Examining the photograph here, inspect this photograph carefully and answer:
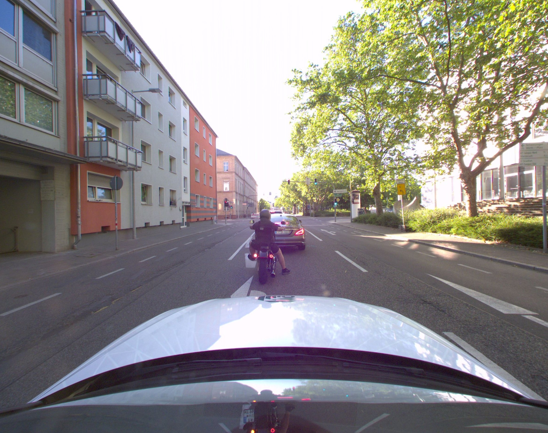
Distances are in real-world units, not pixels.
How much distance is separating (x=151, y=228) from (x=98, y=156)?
6639 millimetres

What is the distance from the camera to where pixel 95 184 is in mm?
10902

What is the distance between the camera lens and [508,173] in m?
21.2

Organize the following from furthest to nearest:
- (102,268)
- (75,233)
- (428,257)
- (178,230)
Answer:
1. (178,230)
2. (75,233)
3. (428,257)
4. (102,268)

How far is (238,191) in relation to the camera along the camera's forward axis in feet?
177

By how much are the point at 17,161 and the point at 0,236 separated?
3.72 m

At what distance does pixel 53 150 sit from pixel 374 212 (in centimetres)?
2424

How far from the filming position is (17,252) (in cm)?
884

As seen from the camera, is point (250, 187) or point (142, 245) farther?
point (250, 187)

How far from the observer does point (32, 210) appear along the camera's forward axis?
902cm

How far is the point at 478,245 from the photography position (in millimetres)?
8903

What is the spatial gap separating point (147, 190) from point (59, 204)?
6.47 m

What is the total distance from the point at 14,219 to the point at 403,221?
66.8 ft

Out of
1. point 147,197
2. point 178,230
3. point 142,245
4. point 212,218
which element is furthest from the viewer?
point 212,218

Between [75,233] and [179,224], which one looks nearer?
[75,233]

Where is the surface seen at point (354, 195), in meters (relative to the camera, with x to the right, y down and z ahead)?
(11.35, -2.97, 31.81)

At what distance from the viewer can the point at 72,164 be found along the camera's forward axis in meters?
9.15

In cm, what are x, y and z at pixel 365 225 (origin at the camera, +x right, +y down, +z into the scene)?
(835, 83, 2066)

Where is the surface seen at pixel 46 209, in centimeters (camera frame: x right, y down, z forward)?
(-901, -29, 888)

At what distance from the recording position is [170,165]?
18893 millimetres

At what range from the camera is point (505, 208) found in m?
16.1

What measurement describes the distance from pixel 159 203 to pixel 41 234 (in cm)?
757

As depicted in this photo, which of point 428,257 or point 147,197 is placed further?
point 147,197
